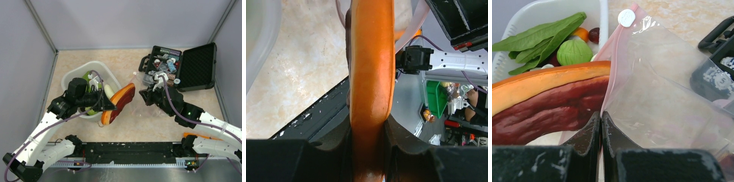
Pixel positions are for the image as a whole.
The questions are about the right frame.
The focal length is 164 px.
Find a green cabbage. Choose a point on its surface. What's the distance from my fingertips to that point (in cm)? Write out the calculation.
Where the fingertips would meet: pixel (601, 114), depth ≈ 14.9 cm
Green cabbage: pixel (574, 52), depth ≈ 42.6 cm
Ahead = object depth − fingertip depth = 42.6 − 14.9 = 27.7 cm
Right of the fingertips ≈ -7.8 cm
Down from the fingertips ≈ -12.3 cm
Total distance = √(ahead² + right² + down²) = √(27.7² + (-7.8)² + (-12.3)²) = 31.3 cm
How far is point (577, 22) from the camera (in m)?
0.47
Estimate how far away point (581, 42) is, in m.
0.45
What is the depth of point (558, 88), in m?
0.18
